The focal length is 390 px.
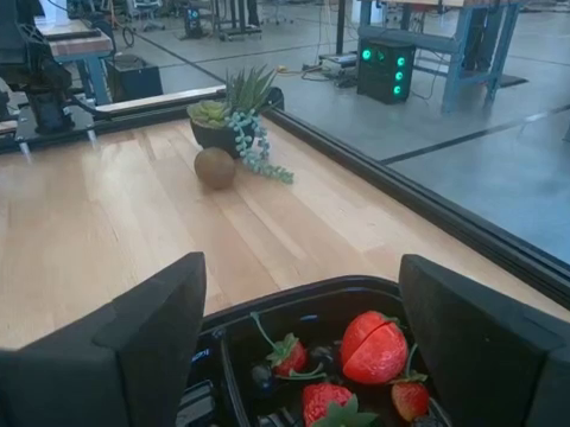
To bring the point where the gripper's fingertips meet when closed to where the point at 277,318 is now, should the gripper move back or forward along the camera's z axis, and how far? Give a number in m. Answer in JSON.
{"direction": "forward", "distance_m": 0.159}

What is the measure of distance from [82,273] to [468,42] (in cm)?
363.0

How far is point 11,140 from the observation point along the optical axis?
626 millimetres

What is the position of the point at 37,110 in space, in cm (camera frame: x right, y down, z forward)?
(-41.9, -17.4, 62.8)

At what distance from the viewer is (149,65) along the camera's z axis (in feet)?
7.749

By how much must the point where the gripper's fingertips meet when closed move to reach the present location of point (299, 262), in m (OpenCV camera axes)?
(0.008, 0.030, 0.266)

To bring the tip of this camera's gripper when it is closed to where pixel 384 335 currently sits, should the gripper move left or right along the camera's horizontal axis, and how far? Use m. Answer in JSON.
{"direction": "right", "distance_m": 0.058}

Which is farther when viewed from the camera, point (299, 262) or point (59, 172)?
point (59, 172)

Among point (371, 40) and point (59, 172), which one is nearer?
point (59, 172)

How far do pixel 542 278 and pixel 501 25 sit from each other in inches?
143.20

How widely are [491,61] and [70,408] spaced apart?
403.0cm

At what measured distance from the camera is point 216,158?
491 millimetres

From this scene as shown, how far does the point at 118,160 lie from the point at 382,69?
306.4 centimetres

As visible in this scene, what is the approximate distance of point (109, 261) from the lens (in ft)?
1.249

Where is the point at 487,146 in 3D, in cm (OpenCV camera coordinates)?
(136.2, -45.2, 263.0)

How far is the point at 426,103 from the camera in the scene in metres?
3.308

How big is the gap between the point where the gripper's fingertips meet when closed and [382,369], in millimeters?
167

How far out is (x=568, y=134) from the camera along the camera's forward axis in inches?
107.77

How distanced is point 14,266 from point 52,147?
1.110ft

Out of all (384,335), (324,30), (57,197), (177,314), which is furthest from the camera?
(324,30)

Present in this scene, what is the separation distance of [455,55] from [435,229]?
308.2 centimetres

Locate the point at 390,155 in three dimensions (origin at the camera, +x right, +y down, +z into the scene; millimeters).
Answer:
(666, -367, 2473)

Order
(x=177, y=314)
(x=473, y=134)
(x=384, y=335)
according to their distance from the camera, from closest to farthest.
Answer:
(x=177, y=314), (x=384, y=335), (x=473, y=134)

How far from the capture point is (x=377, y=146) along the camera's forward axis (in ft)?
8.538

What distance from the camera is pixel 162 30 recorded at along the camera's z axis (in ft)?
14.831

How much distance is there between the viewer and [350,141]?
2.666 meters

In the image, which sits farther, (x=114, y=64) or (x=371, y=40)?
(x=371, y=40)
